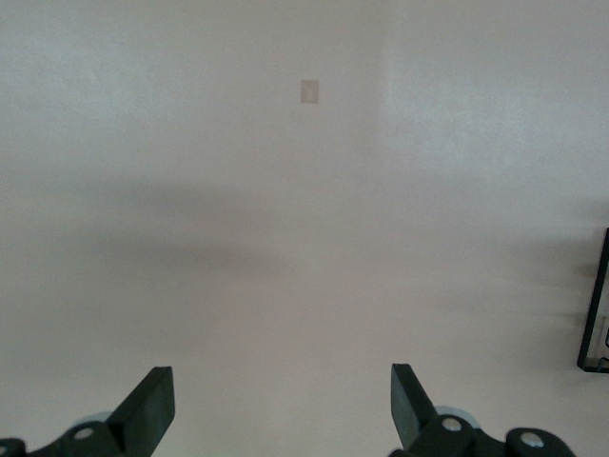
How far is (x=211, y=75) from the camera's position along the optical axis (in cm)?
49.2

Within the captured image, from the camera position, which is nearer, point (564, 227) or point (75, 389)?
point (564, 227)

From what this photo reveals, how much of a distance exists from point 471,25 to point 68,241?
63.9cm

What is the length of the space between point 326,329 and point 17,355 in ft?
1.639

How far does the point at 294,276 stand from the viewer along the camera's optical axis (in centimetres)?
55.0

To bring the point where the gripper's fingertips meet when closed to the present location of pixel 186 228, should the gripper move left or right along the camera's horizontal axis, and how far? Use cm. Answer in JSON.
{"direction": "left", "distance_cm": 16.6}

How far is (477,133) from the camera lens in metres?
0.501

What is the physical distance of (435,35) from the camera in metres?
0.475

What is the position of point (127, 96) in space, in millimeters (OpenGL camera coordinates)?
(-245, 186, -500)

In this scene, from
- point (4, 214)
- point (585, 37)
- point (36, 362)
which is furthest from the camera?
point (36, 362)

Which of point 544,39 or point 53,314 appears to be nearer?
point 544,39

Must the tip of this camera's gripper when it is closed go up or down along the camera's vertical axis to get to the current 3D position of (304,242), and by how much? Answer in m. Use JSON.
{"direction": "up", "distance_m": 0.048}

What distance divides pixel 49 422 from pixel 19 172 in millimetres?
415

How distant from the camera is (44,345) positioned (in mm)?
584

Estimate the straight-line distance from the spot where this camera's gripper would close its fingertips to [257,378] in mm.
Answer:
462

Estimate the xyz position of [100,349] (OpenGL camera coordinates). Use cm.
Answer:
(-33.1, -18.7, -58.4)

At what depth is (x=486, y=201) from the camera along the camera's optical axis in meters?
0.520

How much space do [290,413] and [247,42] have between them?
22.10 inches

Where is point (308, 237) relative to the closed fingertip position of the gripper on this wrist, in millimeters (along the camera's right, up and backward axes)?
(12, 55, -373)

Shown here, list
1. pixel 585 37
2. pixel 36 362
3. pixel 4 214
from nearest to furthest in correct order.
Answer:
pixel 585 37 < pixel 4 214 < pixel 36 362

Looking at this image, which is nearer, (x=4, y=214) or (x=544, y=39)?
(x=544, y=39)

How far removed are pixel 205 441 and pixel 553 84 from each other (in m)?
0.753

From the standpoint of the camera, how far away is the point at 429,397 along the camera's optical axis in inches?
23.16

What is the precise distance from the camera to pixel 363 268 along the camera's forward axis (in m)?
0.545

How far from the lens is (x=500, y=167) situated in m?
0.510

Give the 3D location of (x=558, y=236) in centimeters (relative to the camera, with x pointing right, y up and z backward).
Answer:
(36.2, -0.6, -52.8)

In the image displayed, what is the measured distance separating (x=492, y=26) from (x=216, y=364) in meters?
0.621
